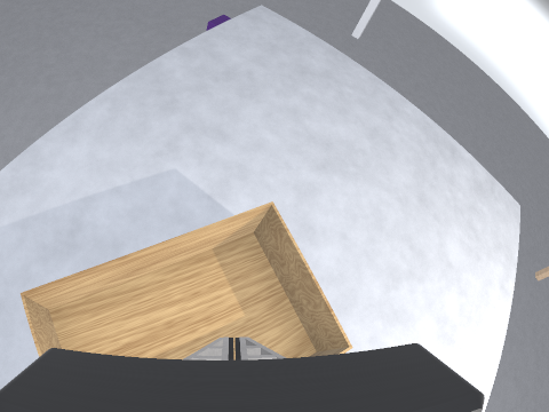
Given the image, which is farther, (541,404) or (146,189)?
(541,404)

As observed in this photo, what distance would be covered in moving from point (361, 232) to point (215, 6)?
95.95 inches

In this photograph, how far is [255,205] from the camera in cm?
50.0

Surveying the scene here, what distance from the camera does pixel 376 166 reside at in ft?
2.052

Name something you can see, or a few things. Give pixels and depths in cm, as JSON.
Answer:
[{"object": "bin", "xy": [192, 296], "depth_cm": 40.5}]

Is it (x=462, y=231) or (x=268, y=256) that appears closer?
(x=268, y=256)

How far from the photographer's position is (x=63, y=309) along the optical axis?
0.339 m

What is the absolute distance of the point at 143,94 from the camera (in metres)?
0.533

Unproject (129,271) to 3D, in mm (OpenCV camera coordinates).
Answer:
(-169, 78, 358)

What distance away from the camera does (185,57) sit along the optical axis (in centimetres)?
60.9

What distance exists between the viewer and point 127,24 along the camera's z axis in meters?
1.887

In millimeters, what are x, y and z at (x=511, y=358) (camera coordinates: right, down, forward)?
(1567, 969, 1621)

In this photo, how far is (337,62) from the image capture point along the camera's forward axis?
0.762 m

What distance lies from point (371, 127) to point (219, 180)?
1.195 ft

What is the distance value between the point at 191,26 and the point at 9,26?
4.545 ft

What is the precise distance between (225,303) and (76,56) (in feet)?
6.444

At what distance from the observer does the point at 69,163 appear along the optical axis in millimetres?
431
